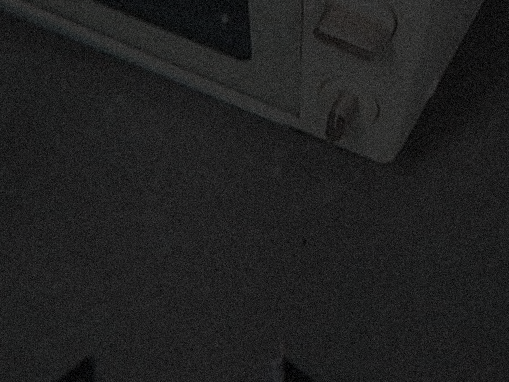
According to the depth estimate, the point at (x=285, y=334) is eighteen inches from the camera.
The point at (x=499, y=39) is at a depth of twenty-two inches.
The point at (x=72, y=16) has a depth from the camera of twenty-one inches.
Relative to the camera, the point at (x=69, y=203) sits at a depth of twenty inches.
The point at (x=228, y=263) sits nineteen inches from the camera.
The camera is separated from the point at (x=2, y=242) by twenty inches.
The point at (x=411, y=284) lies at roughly nineteen inches from the camera.
